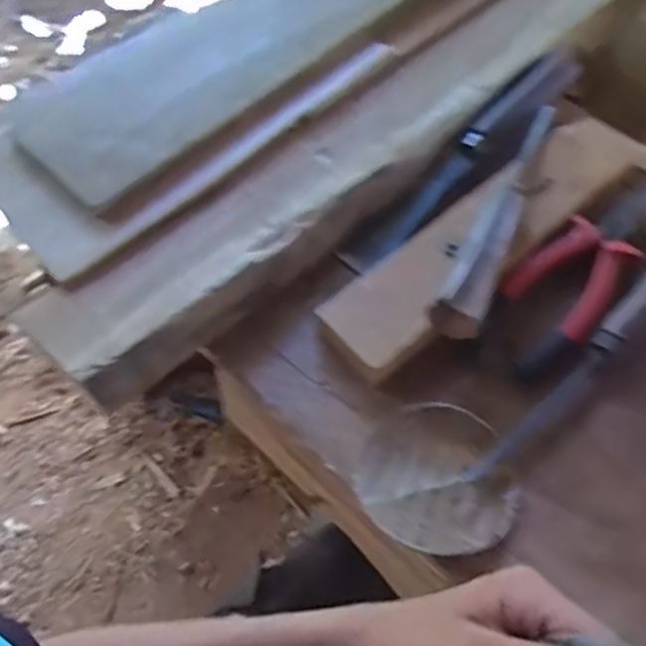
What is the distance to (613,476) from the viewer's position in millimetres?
404

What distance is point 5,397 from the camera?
1.43m

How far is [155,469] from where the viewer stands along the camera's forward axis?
1204mm

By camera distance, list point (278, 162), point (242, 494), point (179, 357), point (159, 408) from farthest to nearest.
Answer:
point (159, 408) → point (242, 494) → point (278, 162) → point (179, 357)

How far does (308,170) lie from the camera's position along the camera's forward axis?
0.49m

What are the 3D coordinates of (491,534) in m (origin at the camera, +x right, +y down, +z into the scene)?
(0.095, 0.120, 0.383)

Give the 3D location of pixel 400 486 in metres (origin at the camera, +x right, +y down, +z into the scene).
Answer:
(0.045, 0.097, 0.400)

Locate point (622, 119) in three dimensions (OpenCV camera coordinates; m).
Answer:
(0.388, -0.263, 0.876)

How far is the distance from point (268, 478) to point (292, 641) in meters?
0.90

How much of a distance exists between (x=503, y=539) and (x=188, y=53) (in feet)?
1.36

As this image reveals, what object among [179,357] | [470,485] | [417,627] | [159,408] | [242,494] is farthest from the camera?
[159,408]

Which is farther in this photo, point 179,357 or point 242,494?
point 242,494

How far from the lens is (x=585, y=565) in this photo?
14.91 inches

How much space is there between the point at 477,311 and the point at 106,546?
94.7cm

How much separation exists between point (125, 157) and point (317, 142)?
0.14 meters

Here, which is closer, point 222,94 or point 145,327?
point 145,327

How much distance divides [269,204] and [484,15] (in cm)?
27.1

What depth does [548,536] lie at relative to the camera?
386mm

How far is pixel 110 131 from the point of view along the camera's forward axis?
1.545 ft

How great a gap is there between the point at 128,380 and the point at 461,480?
21.2cm

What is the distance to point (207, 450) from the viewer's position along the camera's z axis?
124.5cm

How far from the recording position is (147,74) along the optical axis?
0.51 meters

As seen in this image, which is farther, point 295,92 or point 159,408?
point 159,408
